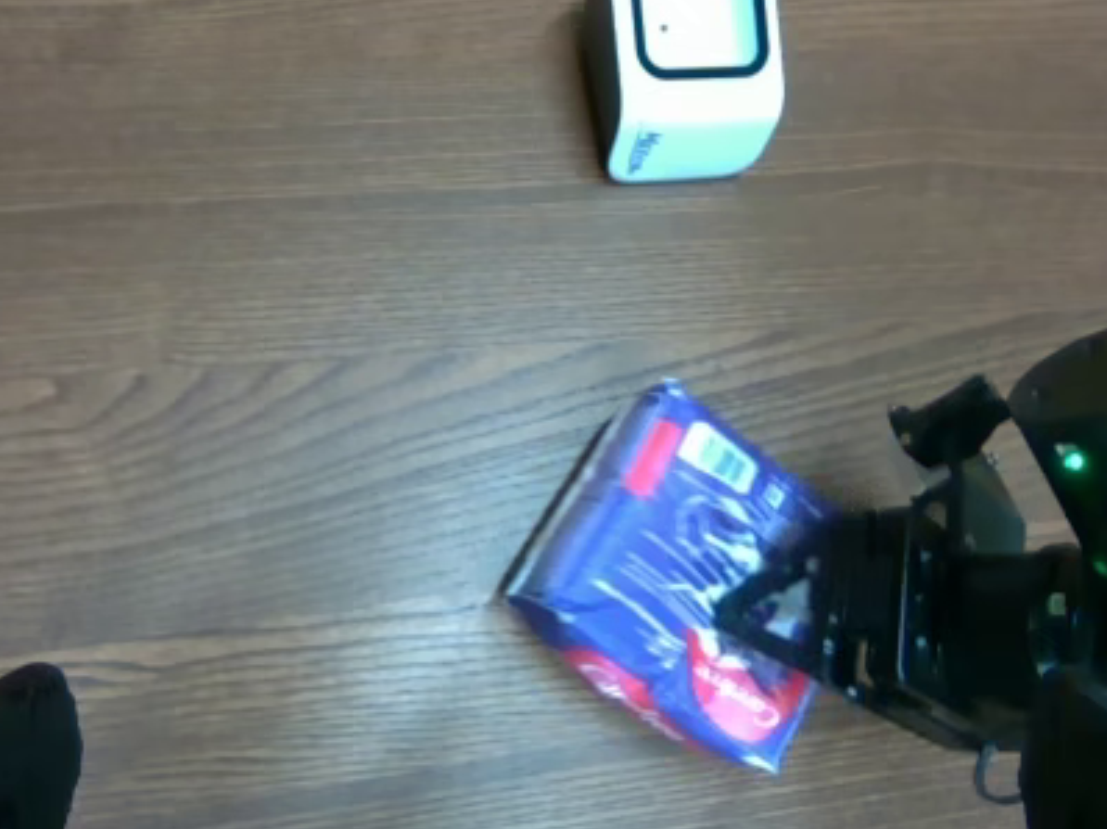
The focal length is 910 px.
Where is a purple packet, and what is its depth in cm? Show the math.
Location: (677, 510)
Edges: (621, 699), (777, 471)
Size in the image = √((777 - 621)² + (699 - 471)²) = 276 px
Actual size ≈ 12.0 cm
Distance from the camera = focal length · actual size / size in the image = 910 · 12.0 / 276 = 39.6 cm
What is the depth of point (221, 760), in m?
0.381
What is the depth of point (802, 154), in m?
0.529
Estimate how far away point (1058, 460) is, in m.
0.260
